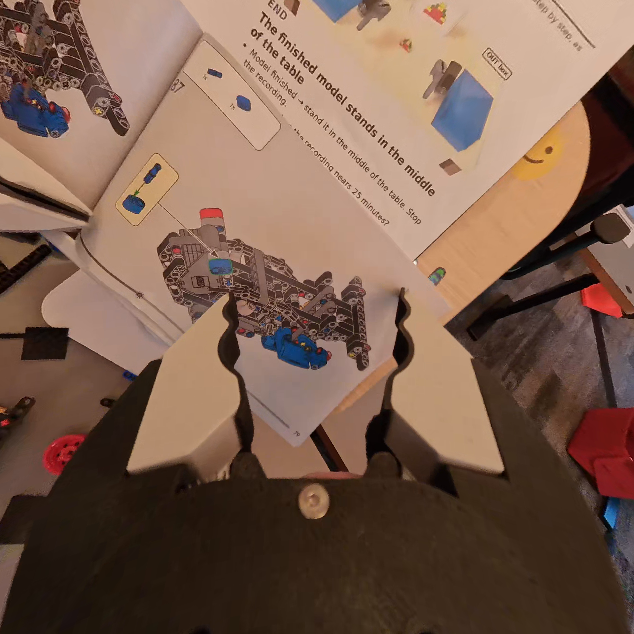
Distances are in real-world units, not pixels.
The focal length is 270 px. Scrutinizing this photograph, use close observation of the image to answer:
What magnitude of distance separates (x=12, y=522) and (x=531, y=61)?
46.3 cm

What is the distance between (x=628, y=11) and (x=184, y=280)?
0.792 ft

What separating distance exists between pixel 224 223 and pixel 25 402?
237 mm

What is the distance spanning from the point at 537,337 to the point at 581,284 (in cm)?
69.9

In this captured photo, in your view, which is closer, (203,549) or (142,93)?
(203,549)

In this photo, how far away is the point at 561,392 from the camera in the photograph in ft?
5.697

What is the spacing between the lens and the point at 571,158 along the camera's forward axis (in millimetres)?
127

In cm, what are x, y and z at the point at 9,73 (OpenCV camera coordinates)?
(-14.5, -11.5, 12.5)

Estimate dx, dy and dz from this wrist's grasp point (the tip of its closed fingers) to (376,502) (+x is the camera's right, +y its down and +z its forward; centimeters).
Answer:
(1.1, 4.9, -10.3)

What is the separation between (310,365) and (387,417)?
8.7 cm

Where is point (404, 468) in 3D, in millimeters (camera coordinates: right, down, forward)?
(23, 40, 71)

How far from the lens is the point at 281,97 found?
13.4cm

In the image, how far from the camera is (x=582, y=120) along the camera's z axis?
0.124m

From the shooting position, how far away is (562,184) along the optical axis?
13.0 cm

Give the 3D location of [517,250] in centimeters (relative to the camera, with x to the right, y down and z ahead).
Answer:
(10.5, -3.5, 13.9)

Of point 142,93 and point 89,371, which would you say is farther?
point 89,371

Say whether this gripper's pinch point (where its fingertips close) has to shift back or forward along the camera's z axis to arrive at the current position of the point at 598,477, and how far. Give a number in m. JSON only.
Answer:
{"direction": "forward", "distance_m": 1.313}

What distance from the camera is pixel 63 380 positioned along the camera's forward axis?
26.6cm

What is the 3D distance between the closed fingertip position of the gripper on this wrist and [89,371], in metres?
0.277

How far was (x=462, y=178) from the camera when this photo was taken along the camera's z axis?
0.131m

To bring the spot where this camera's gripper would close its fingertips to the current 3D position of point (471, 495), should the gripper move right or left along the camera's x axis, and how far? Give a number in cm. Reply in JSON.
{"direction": "right", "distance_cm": 3.1}

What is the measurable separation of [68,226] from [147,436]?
0.124 metres

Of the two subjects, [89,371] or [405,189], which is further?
[89,371]

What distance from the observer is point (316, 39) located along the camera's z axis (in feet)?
0.415

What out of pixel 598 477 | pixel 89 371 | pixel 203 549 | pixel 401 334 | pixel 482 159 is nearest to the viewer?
pixel 203 549

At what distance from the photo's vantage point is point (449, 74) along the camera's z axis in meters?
0.123

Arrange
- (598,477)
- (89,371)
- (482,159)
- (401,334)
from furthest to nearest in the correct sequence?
(598,477)
(89,371)
(482,159)
(401,334)
